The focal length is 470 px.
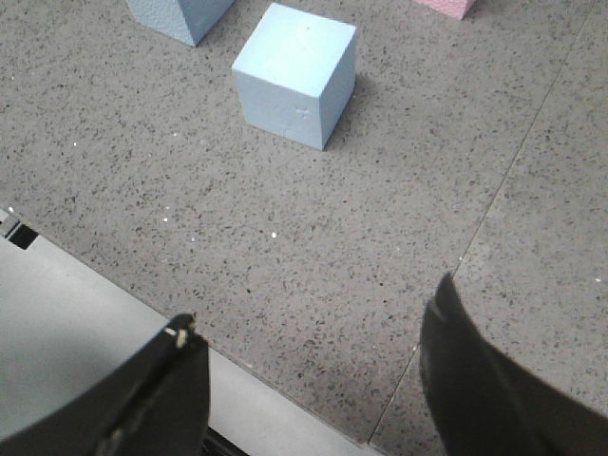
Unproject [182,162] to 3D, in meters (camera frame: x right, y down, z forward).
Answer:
(-0.083, -0.038, 0.328)

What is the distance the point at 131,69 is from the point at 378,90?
7.49 inches

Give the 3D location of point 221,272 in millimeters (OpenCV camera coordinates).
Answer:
(-50, 35, 294)

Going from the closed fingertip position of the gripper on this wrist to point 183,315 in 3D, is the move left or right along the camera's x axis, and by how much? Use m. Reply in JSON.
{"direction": "left", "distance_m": 0.031}

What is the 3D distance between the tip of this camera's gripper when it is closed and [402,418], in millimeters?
167

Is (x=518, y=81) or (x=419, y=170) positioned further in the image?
(x=518, y=81)

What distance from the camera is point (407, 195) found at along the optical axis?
0.309 m

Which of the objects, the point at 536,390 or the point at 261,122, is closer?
the point at 536,390

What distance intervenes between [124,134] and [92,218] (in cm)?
6.7

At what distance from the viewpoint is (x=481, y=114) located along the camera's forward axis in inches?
13.03

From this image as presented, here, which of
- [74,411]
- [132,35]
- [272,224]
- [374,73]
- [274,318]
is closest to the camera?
[74,411]

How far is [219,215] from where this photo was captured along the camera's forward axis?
0.310m

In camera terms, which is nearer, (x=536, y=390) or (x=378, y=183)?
(x=536, y=390)

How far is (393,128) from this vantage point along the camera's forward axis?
330 millimetres

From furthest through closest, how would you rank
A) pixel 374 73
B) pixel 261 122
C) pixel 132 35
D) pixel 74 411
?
1. pixel 132 35
2. pixel 374 73
3. pixel 261 122
4. pixel 74 411

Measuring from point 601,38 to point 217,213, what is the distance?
0.314m

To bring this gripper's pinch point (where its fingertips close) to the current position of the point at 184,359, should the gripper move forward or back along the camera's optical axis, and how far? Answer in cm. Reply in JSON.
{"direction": "back", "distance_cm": 1.9}

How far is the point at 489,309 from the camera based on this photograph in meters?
0.276

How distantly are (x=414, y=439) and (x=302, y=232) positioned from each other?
0.134m

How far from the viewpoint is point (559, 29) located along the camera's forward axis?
0.359m

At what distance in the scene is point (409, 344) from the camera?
27.0 cm

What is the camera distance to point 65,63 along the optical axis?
371mm

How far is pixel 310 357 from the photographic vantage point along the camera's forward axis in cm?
27.0

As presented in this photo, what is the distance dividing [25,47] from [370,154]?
0.292m

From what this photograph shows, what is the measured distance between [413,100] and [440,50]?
0.167ft

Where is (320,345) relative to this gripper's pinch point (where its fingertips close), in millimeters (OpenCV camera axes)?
(9, 43, 156)

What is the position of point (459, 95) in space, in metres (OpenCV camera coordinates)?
(0.114, -0.088, 0.339)
